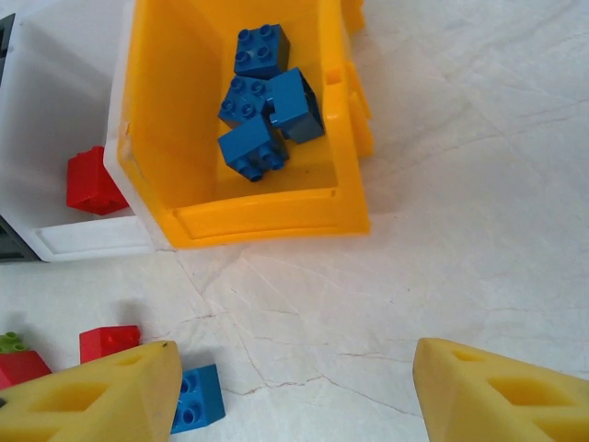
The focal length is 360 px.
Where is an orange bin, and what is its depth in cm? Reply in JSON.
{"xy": [175, 25], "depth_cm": 22.5}
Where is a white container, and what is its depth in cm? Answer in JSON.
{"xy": [62, 57], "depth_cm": 28.1}
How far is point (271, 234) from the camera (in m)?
0.20
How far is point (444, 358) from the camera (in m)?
0.08
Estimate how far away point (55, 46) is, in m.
0.28
